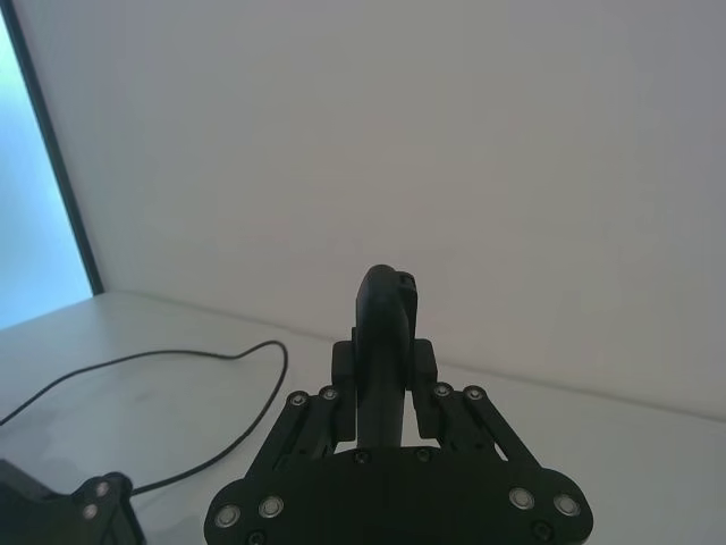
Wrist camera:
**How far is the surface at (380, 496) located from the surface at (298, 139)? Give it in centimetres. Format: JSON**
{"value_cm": 48.7}

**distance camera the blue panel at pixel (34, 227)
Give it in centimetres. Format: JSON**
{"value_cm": 84.8}

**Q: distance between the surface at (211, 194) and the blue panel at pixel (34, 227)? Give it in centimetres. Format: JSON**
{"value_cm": 45.8}

